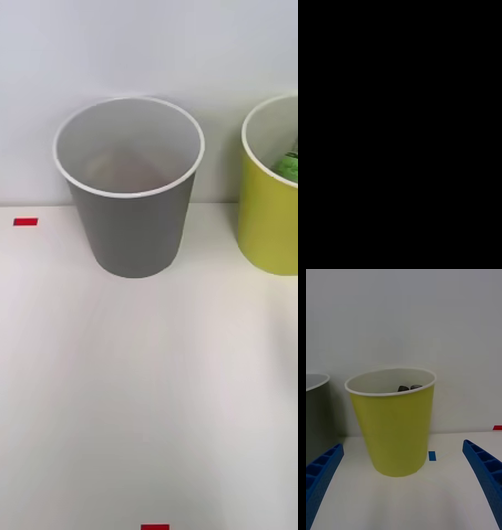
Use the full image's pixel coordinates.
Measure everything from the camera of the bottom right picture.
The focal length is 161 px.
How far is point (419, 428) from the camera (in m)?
0.34
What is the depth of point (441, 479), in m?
0.38
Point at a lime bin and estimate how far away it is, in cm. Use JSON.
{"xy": [394, 432], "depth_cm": 32.1}
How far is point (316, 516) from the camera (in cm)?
31.7
